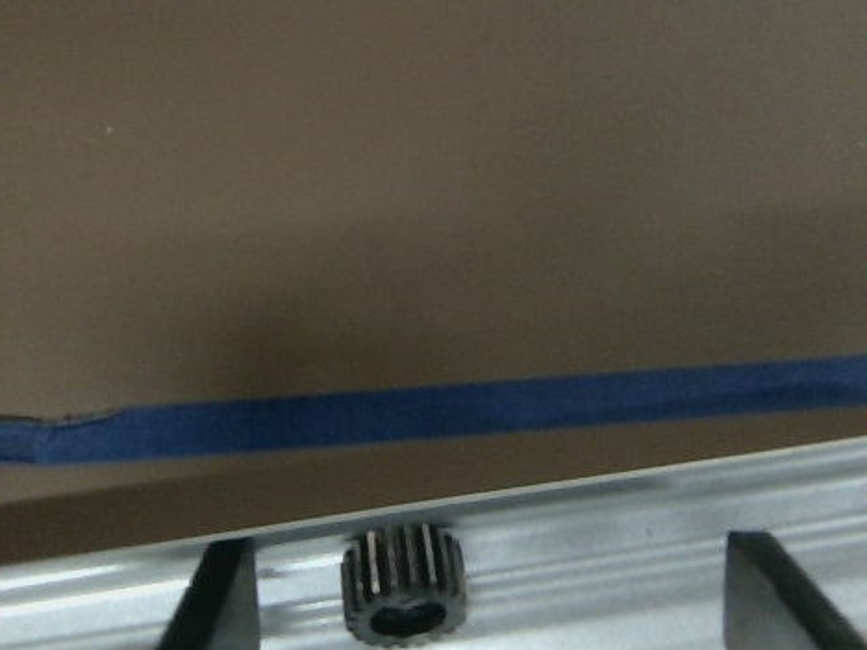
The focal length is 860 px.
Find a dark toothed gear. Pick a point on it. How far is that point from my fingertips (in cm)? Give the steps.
Where the fingertips would meet: pixel (485, 565), depth ≈ 16.0 cm
Dark toothed gear: pixel (401, 571), depth ≈ 14.6 cm
Forward = object depth - fingertip depth = 14.6 - 16.0 = -1.4 cm
Right of the fingertips ≈ -1.5 cm
Down from the fingertips ≈ -0.4 cm
Total distance = √(forward² + right² + down²) = √((-1.4)² + (-1.5)² + (-0.4)²) = 2.1 cm
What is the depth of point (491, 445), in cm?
16.9
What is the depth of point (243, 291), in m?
0.172
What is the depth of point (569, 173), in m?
0.179
